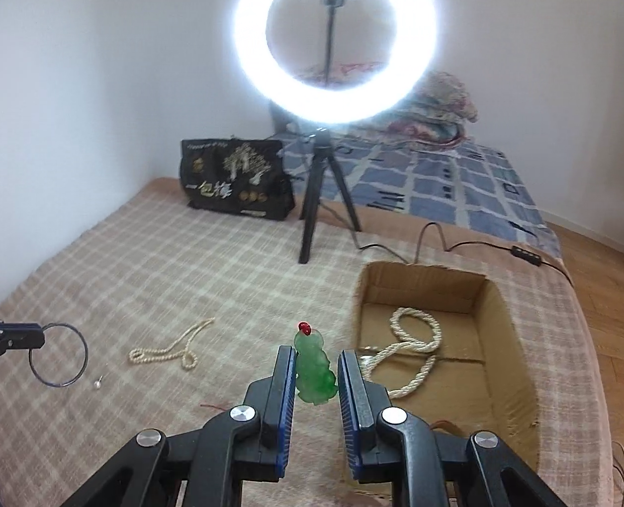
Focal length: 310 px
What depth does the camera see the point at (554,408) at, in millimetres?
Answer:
234
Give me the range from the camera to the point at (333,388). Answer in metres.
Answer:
0.122
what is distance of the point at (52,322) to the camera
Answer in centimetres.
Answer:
33.7
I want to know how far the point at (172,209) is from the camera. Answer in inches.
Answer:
24.3
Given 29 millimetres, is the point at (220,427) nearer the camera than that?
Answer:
nope
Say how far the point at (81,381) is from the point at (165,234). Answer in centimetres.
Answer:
32.1
